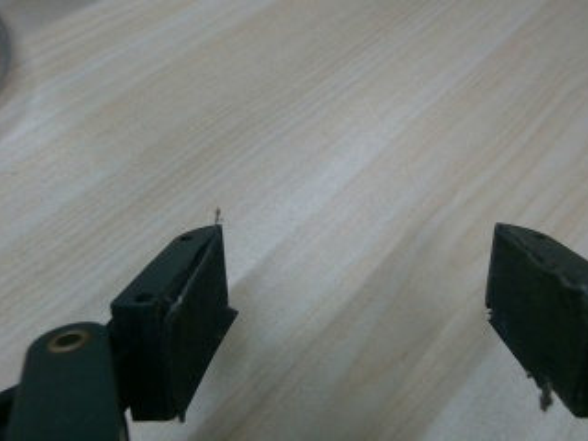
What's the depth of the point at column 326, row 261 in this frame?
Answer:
~122 millimeters
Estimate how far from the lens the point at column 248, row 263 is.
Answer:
~122 millimeters
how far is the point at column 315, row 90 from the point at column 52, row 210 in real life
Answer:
~96 millimeters
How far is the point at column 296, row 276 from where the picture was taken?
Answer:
~120 millimeters
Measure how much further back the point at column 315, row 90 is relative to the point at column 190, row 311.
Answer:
~76 millimeters
